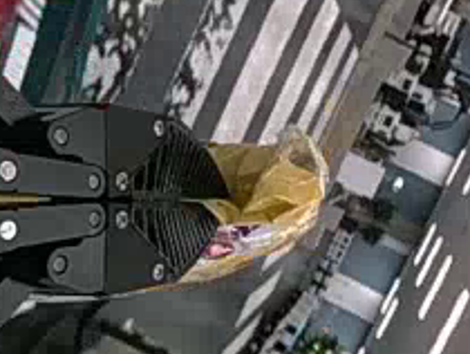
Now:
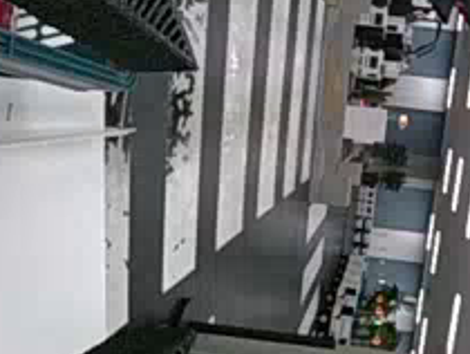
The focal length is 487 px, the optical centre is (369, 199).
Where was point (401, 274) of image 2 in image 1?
[347, 327]
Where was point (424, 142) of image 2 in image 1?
[413, 208]
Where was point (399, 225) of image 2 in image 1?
[363, 278]
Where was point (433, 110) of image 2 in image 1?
[432, 182]
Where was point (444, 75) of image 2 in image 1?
[453, 152]
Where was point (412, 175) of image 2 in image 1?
[392, 235]
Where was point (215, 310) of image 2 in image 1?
[139, 312]
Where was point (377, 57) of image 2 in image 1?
[393, 117]
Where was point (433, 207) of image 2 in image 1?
[401, 272]
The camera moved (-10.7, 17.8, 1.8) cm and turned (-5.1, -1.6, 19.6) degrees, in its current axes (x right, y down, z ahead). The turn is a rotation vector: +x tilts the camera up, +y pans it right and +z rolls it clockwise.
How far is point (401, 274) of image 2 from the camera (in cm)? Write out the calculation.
In image 1: (347, 327)
Lens distortion: small
Corrected for the turn = (347, 327) rotated by (5.1, 1.6, -19.6) degrees = (397, 280)
Disparity in y = 280 - 274 = 6 px, too small to triangulate
Depth ≈ 1412.5 cm
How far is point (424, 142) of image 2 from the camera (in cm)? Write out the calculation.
In image 1: (413, 208)
Lens distortion: small
Corrected for the turn = (413, 208) rotated by (5.1, 1.6, -19.6) degrees = (420, 148)
Disparity in y = 148 - 142 = 6 px, too small to triangulate
Depth ≈ 1361.7 cm
